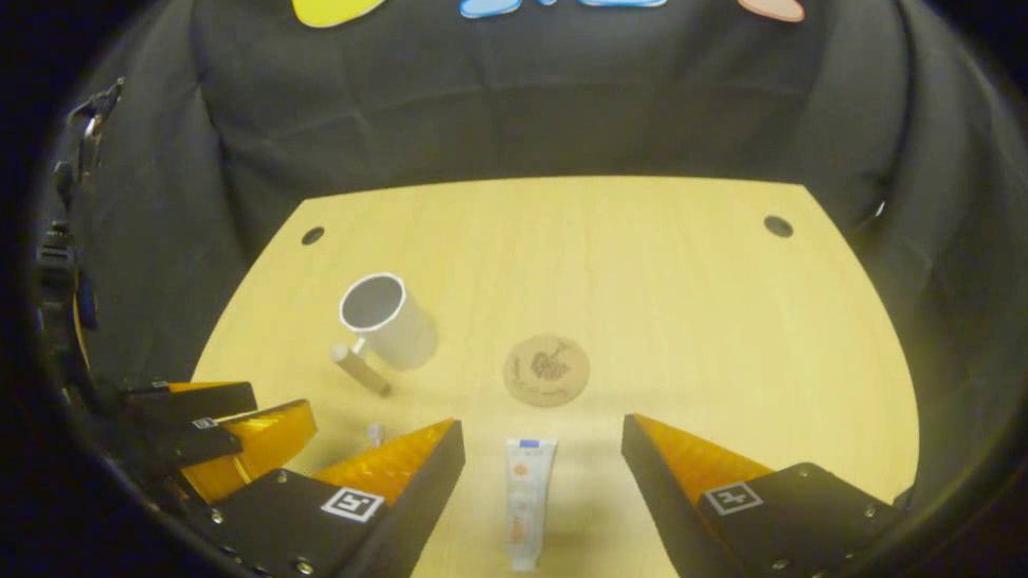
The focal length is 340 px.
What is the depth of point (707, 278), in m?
0.431
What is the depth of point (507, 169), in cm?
68.7
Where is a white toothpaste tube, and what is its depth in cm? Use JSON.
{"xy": [528, 450], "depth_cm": 29.5}
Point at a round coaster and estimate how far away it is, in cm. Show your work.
Position in the image: (547, 360)
Edges: (504, 371), (589, 371)
Size in the image = 589 - 504 = 85 px
Physical size ~ 9.3 cm
Depth = focal length * physical size / size in the image = 340 * 9.3 / 85 = 37.2 cm
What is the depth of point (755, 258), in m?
0.446
